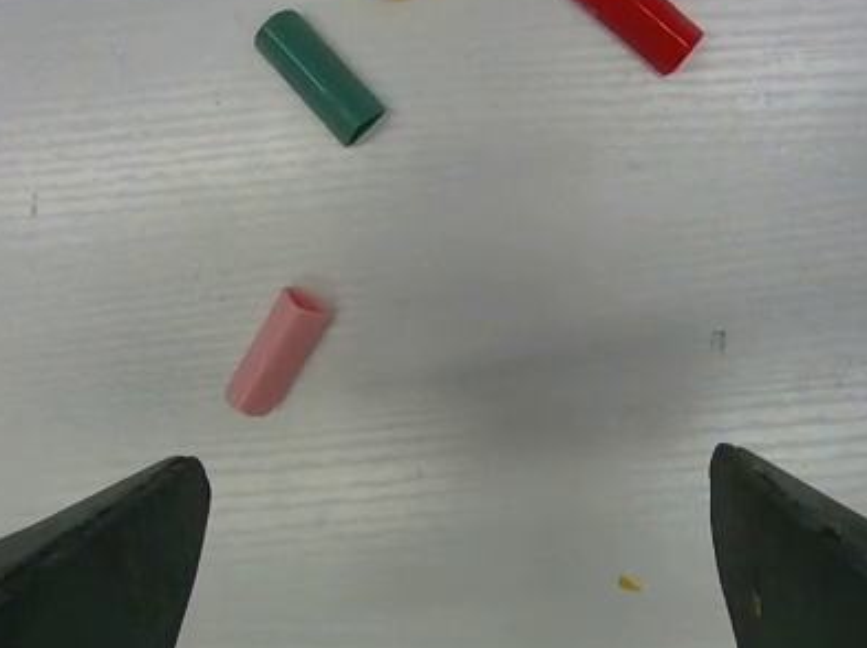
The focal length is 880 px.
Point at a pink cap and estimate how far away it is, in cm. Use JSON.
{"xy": [292, 331], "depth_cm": 20.0}
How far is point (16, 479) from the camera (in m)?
0.219
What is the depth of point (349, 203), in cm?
20.0
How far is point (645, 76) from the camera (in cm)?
19.1
